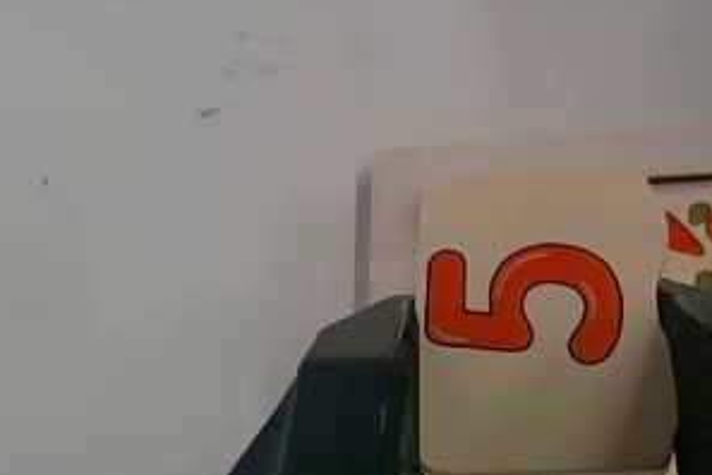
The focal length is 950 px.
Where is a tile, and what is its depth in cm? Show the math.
Location: (542, 356)
Endpoints: (545, 173), (545, 473)
Apparent size = 473 - 173 = 300 px
Real size ≈ 3.2 cm
Depth = focal length · real size / apparent size = 950 · 3.2 / 300 = 10.1 cm
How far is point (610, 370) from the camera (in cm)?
9.4
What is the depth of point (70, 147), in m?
0.163
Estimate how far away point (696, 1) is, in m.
0.163
